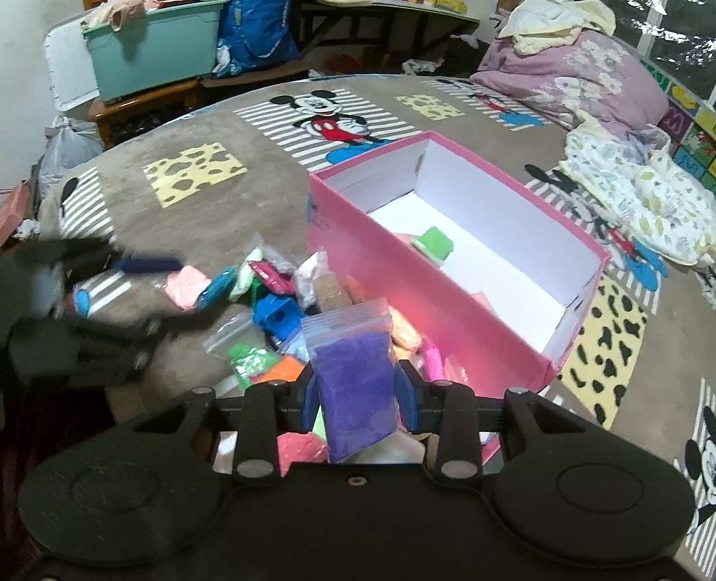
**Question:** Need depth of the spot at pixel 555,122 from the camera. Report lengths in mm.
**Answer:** 898 millimetres

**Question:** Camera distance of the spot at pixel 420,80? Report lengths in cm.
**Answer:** 89.8 centimetres

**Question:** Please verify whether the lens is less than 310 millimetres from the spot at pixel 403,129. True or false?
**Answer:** False

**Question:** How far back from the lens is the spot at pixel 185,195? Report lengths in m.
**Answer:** 0.420 metres

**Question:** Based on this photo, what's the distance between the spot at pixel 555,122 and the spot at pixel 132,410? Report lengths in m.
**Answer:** 1.262 metres

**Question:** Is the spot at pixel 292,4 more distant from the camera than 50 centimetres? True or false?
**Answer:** True

